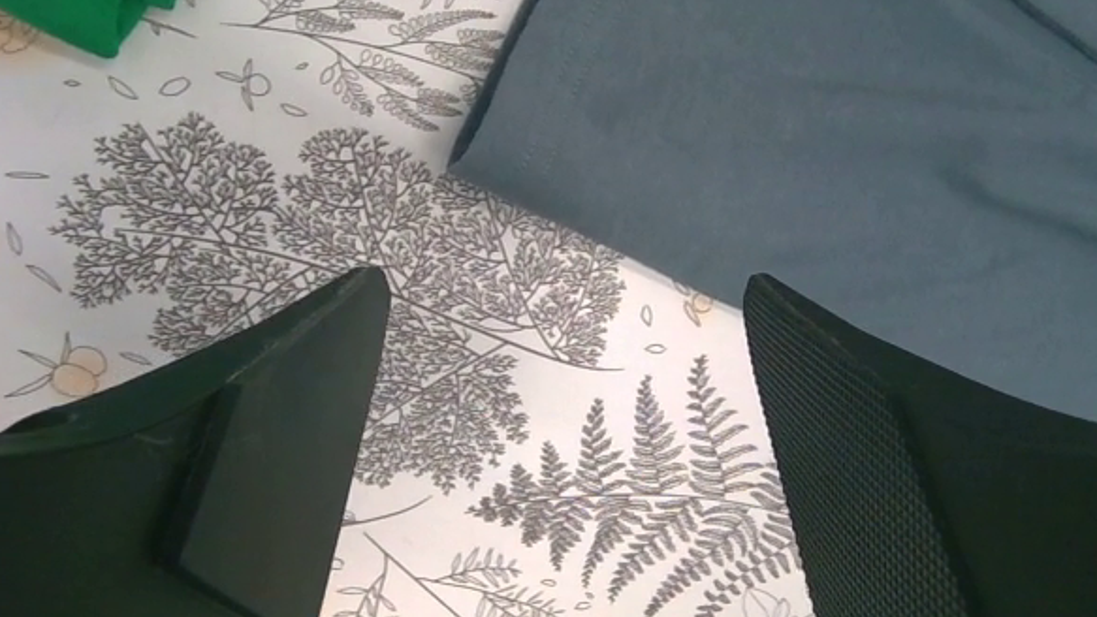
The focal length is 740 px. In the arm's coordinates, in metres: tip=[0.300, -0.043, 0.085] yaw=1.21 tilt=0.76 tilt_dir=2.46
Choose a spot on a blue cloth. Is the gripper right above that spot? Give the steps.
Blue cloth: pixel (842, 59)
Spot straight below the gripper: (492, 221)
Offset right in the picture ≈ 0.112 m
Offset up in the picture ≈ 0.049 m
Picture right, in the arm's axes = (cos(yaw), sin(yaw)) = (cos(1.21), sin(1.21)) = (0.353, 0.936)
Picture up, in the arm's axes = (-sin(yaw), cos(yaw)) = (-0.936, 0.353)
Move = offset right × picture right + offset up × picture up = 0.112 × (0.353, 0.936) + 0.049 × (-0.936, 0.353) = (-0.006, 0.122) m
Target = tip + move = (0.300, -0.043) + (-0.006, 0.122) = (0.294, 0.079) m
Length of the move = √((-0.006)² + 0.122²) = 0.122 m
Lined up (within 0.02 m)? 0.122 ≥ 0.02, so no
